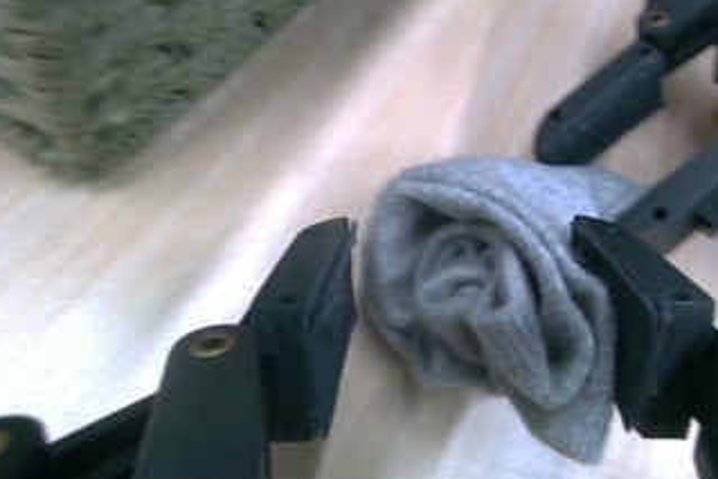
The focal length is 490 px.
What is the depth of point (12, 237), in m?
0.089
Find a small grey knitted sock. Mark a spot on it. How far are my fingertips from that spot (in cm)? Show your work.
Where the fingertips would meet: pixel (459, 253), depth ≈ 11.2 cm
Small grey knitted sock: pixel (491, 309), depth ≈ 8.1 cm
Ahead = object depth - fingertip depth = 8.1 - 11.2 = -3.1 cm
Right of the fingertips ≈ 0.2 cm
Down from the fingertips ≈ 0.7 cm
Distance = sqrt(ahead^2 + right^2 + down^2) = sqrt((-3.1)^2 + 0.2^2 + 0.7^2) = 3.2 cm
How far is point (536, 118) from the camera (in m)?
0.161
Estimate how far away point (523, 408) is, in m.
0.083
